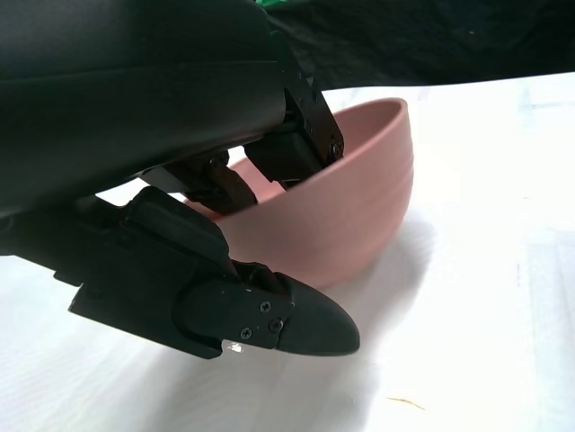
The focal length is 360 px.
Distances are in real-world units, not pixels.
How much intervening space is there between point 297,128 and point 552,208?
16.7 centimetres

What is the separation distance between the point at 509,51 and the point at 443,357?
2.227 ft

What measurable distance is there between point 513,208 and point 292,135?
0.516 ft

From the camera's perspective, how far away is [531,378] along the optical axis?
0.124 meters

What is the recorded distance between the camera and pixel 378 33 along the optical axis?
0.683m

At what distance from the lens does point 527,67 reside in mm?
631

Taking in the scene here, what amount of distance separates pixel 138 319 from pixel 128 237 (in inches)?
0.80

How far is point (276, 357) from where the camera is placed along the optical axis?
0.157m

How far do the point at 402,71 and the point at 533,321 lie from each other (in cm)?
67.2

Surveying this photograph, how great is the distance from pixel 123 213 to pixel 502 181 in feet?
0.757

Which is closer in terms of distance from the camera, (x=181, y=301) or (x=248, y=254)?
(x=181, y=301)

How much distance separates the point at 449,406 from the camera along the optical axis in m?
0.123

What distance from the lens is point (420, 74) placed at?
27.72 inches

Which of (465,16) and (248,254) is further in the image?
(465,16)

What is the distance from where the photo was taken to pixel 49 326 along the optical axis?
217mm

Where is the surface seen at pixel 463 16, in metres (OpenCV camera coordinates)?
(0.298, -0.347, 0.614)

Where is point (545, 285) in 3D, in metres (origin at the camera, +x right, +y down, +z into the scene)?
(0.112, 0.031, 0.155)

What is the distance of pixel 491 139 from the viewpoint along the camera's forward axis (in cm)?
28.2

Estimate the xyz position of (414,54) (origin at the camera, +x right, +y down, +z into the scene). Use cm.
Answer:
(23.7, -31.2, 68.4)

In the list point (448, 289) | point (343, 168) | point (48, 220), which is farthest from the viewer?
point (448, 289)

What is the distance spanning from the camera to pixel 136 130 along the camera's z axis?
0.063m

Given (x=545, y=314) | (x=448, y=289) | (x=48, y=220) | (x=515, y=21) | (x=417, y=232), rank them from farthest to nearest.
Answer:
(x=515, y=21)
(x=417, y=232)
(x=448, y=289)
(x=545, y=314)
(x=48, y=220)

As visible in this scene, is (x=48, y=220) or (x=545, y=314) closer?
(x=48, y=220)
